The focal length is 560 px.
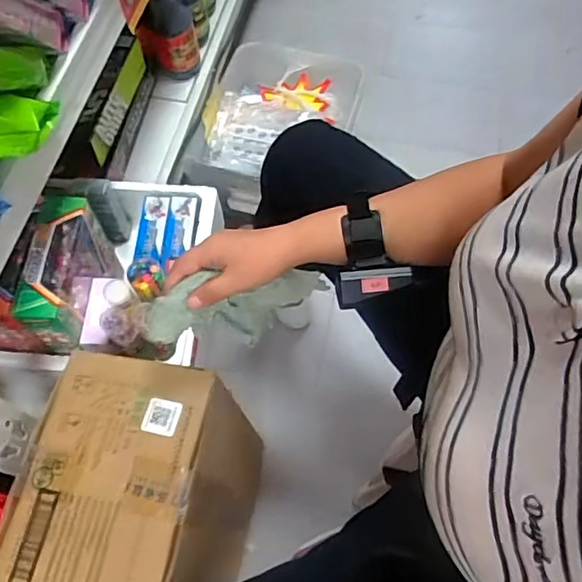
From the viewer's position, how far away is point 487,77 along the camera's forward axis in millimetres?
1253

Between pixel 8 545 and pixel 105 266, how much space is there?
394 mm

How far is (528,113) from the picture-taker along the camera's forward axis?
4.018ft

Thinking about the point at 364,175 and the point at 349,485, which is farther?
the point at 349,485

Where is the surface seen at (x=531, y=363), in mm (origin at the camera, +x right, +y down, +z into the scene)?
(121, 36, 283)

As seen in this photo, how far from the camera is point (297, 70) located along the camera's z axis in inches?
44.38

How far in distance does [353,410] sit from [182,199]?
483 millimetres

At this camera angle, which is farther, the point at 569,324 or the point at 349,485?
the point at 349,485

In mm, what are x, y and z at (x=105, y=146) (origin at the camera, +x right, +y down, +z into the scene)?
(-313, -244, 946)

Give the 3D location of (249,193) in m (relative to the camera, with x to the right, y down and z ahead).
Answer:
(-0.076, -0.178, 1.024)

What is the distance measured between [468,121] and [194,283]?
0.918 meters

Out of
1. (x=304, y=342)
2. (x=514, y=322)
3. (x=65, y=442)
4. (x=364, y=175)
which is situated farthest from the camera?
(x=304, y=342)

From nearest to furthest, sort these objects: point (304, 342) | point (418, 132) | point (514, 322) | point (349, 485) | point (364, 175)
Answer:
point (514, 322)
point (364, 175)
point (349, 485)
point (304, 342)
point (418, 132)

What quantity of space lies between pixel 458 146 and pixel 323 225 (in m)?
0.848

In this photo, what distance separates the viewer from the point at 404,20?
4.355 ft

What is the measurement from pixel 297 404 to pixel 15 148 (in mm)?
660

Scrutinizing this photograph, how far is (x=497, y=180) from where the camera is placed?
46.0 cm

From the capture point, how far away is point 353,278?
51.0 cm

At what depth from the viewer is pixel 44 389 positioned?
0.890m

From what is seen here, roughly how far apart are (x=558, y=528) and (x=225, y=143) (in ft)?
3.104

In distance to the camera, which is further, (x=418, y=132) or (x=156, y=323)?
(x=418, y=132)

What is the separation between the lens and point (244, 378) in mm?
1036

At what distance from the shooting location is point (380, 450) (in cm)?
99.2
